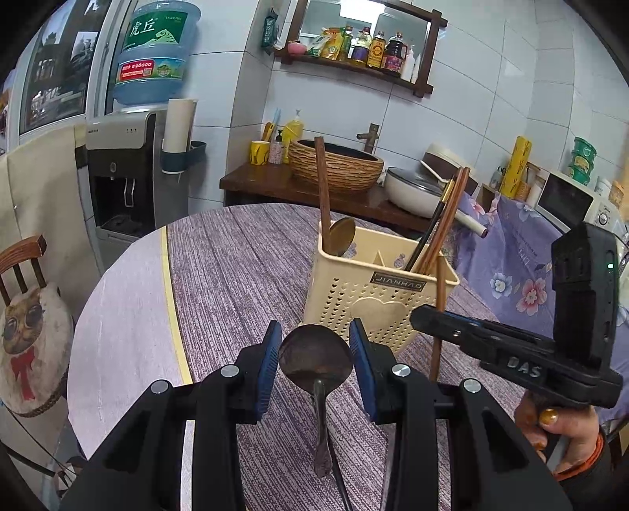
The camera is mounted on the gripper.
Point to a purple tablecloth. Not visible? Then just say "absent".
=> x=244, y=275
Between pixel x=241, y=431 and pixel x=244, y=162, what's closest to the camera? Answer in a sentence.
=> Pixel x=241, y=431 is closest.
Give a pixel on a cream utensil basket, and its distance along the optical axis in centimetres. Not visible? Then just say "absent".
=> x=374, y=291, 20.8 cm
Is pixel x=250, y=439 or is the dark metal spoon at x=315, y=360 the farther one from the camera? Answer in a sentence. Not visible? Then just say "absent".
=> Pixel x=250, y=439 is the farther one.
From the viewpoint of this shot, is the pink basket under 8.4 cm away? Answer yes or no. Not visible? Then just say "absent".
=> absent
What is the Euclidean distance between pixel x=434, y=74 and pixel x=281, y=140? Answer in a sentence.
=> I get 86.5 cm.
